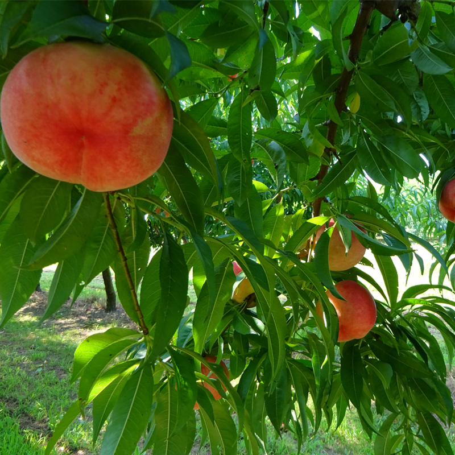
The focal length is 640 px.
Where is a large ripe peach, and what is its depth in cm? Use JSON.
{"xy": [352, 310], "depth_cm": 87.3}
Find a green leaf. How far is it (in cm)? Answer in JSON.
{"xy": [170, 293], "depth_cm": 59.7}
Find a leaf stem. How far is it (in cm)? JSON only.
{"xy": [124, 262], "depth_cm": 62.9}
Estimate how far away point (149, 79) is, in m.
0.52
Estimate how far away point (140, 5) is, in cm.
51.0
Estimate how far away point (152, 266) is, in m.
0.69
